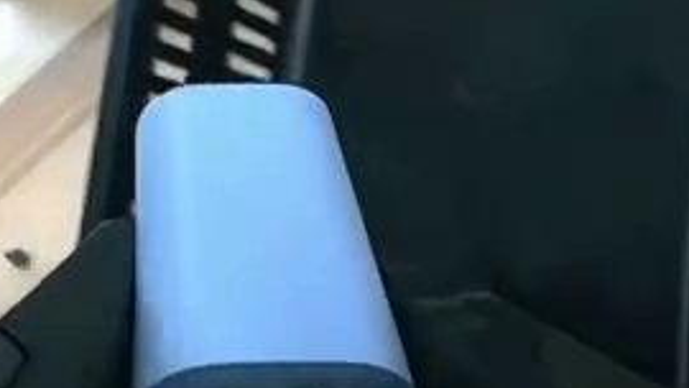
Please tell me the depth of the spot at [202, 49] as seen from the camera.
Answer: 191 millimeters
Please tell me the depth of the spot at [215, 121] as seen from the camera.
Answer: 95 millimeters
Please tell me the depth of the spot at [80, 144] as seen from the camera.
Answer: 235 millimeters
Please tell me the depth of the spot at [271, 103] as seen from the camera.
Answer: 99 millimeters
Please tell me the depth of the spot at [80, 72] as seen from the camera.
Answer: 237 millimeters
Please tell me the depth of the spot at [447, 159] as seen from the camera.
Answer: 200 millimeters
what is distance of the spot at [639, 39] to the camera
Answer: 190 millimeters
